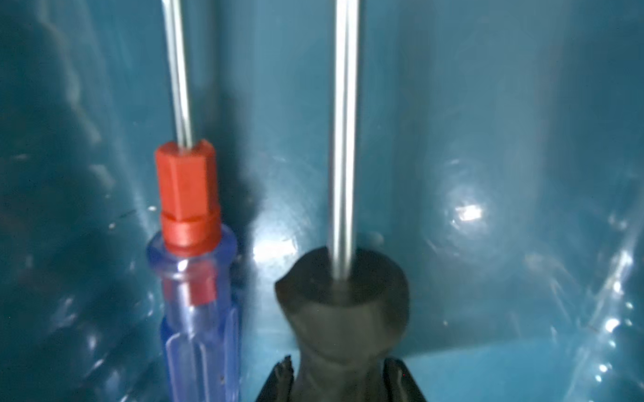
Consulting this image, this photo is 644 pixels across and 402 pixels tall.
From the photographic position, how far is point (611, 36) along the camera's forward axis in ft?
0.205

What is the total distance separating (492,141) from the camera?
0.074 m

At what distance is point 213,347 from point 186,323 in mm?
11

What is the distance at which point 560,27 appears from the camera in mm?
63

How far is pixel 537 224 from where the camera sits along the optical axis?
0.081m

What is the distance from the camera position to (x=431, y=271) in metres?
0.090

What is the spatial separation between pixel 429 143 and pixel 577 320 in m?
0.070

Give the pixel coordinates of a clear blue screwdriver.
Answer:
(197, 351)

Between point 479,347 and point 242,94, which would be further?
point 479,347

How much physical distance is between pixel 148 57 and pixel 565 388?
154mm

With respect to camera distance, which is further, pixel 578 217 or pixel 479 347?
pixel 479 347

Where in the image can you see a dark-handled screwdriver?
[345, 303]

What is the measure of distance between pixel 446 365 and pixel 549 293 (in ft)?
0.128

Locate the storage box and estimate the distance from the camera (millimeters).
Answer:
[570,169], 74 millimeters

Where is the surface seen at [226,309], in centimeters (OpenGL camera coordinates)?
(-2.6, -2.8, -8.8)

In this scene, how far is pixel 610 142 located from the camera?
7.0 centimetres

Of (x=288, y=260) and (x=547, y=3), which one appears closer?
(x=547, y=3)

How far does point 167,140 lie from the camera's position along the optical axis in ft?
0.277

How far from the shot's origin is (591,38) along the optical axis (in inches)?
2.48

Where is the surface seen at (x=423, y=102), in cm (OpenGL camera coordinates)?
(2.4, 2.2, -7.3)
